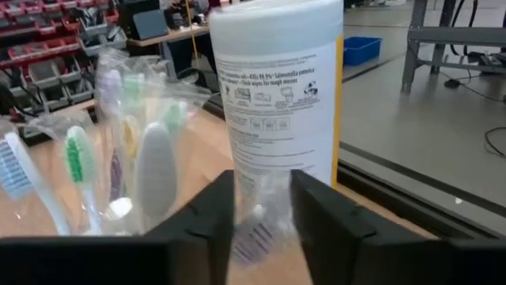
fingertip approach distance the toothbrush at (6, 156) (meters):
0.026
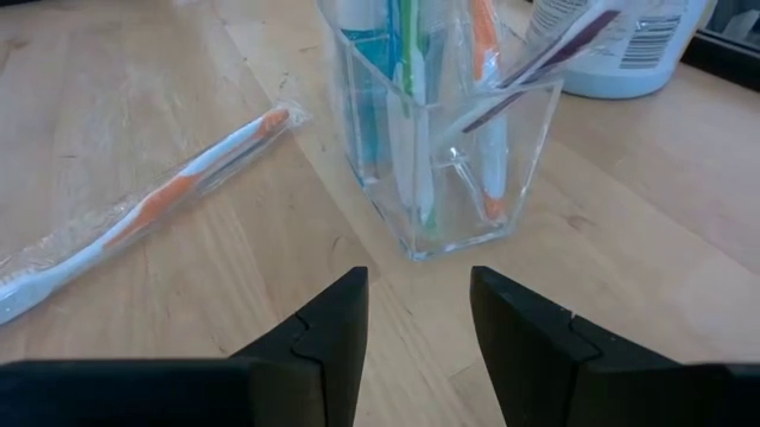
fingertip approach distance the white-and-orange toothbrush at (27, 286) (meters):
0.044
